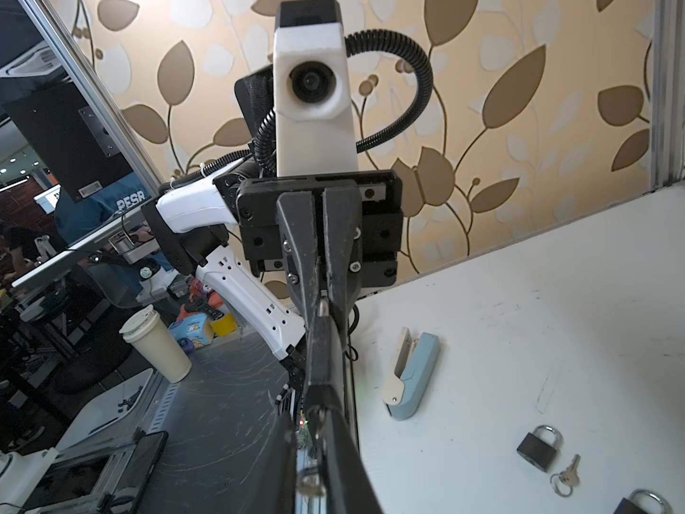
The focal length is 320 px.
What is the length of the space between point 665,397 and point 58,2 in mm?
1111

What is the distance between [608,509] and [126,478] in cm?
76.8

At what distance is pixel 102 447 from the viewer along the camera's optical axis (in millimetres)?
705

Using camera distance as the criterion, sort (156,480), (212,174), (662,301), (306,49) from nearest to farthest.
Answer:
(306,49) → (212,174) → (662,301) → (156,480)

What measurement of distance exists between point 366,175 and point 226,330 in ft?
2.663

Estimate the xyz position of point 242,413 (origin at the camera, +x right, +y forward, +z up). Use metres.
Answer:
(-0.206, 0.647, -0.300)

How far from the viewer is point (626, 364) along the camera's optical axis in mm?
474

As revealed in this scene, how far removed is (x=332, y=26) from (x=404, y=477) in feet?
1.653

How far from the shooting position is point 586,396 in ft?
1.510

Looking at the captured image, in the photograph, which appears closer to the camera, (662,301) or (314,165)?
(314,165)

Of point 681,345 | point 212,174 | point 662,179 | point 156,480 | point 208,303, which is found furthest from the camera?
point 208,303

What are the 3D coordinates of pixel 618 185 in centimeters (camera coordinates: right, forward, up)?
(60.9, 77.3, 15.1)

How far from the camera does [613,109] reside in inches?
27.40

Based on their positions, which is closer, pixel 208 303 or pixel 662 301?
pixel 662 301

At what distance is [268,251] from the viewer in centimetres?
20.7

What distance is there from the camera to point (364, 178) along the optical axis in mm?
199

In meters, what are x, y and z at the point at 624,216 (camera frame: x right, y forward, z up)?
(0.552, 0.688, 0.076)

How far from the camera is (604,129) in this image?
71.4cm

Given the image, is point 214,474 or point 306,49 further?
point 214,474

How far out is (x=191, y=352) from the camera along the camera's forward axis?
2.933ft

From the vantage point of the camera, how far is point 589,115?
698 millimetres

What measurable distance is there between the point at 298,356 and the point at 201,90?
533 millimetres

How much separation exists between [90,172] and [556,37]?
104.0cm
